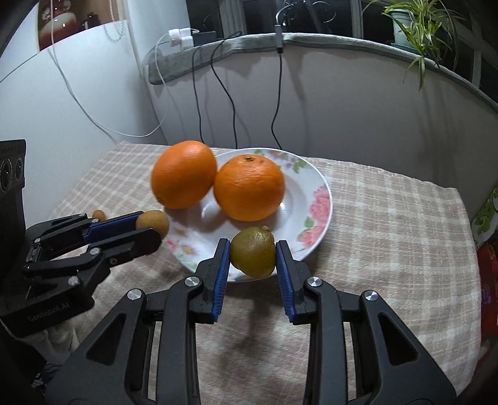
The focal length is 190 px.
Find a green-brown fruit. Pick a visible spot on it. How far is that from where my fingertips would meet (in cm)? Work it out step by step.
Where the fingertips would meet: at (252, 250), depth ~ 12.9 cm
Green-brown fruit: at (252, 251), depth ~ 11.0 cm
Ahead = object depth - fingertip depth = 11.0 - 12.9 = -1.9 cm
Right of the fingertips ~ 0.0 cm
Down from the fingertips ~ -0.4 cm
Straight-line distance = sqrt(ahead**2 + right**2 + down**2) = sqrt((-1.9)**2 + 0.0**2 + (-0.4)**2) = 1.9 cm
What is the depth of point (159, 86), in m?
0.478
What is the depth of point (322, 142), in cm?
43.8
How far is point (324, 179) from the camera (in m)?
0.194
